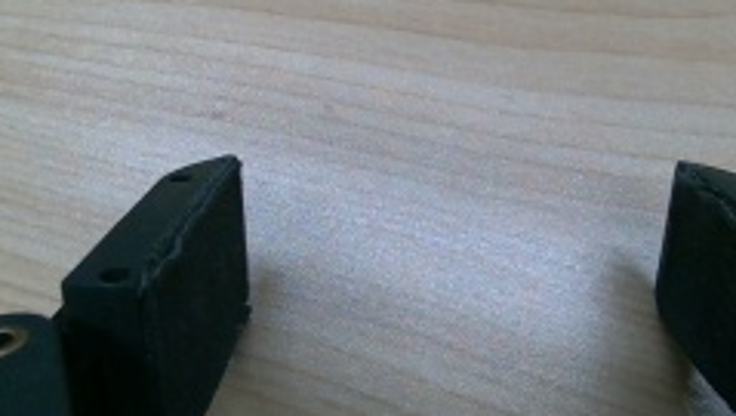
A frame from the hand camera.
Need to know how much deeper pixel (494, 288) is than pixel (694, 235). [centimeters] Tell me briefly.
Something like 2.5 centimetres.
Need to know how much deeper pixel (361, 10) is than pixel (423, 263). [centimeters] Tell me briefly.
Something like 2.4 centimetres.
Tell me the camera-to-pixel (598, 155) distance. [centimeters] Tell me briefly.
Roughly 11.7 centimetres.
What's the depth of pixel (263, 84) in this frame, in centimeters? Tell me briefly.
Roughly 12.6 centimetres.
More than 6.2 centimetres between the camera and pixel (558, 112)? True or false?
true
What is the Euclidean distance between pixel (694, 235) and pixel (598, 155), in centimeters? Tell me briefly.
Looks like 3.8 centimetres.
